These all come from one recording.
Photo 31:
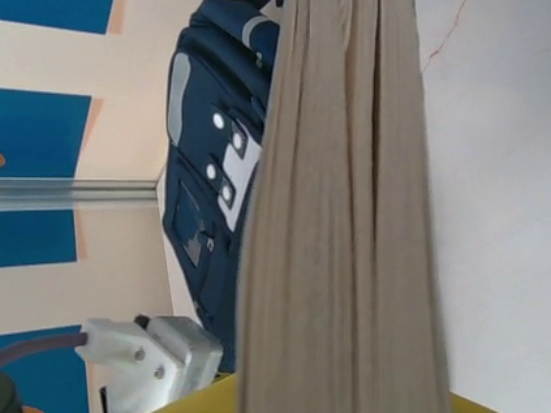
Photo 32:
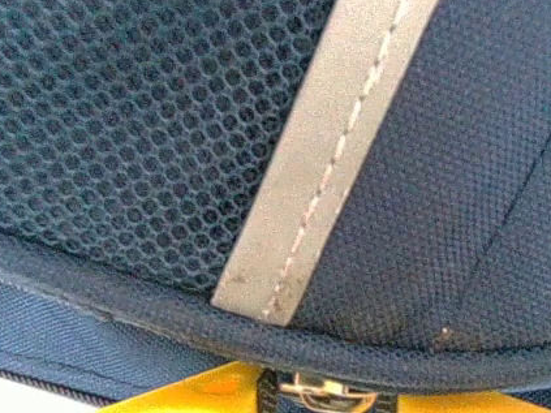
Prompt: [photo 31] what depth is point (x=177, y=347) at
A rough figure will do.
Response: 27 cm

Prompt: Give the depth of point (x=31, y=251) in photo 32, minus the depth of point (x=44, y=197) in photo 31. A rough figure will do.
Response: -83 cm

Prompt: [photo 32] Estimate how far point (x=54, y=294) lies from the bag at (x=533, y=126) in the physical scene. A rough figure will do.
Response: 7 cm

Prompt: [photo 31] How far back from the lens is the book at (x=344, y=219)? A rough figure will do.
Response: 6 cm

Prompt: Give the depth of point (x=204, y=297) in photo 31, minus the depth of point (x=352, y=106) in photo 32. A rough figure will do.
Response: 45 cm

